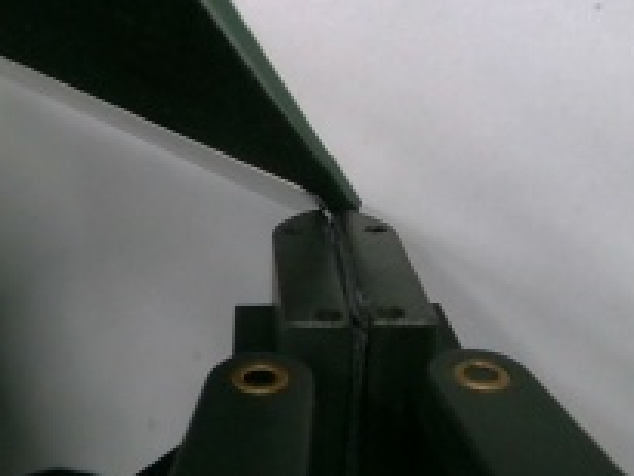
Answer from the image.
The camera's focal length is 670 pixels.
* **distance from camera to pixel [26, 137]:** 5 in
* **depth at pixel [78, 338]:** 5 in
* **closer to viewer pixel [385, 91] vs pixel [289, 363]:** Pixel [289, 363]
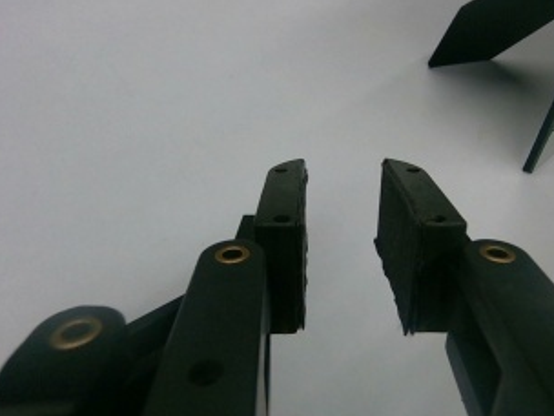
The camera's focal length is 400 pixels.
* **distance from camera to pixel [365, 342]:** 6 in
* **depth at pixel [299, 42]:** 10 in
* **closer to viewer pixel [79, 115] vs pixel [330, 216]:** Pixel [330, 216]
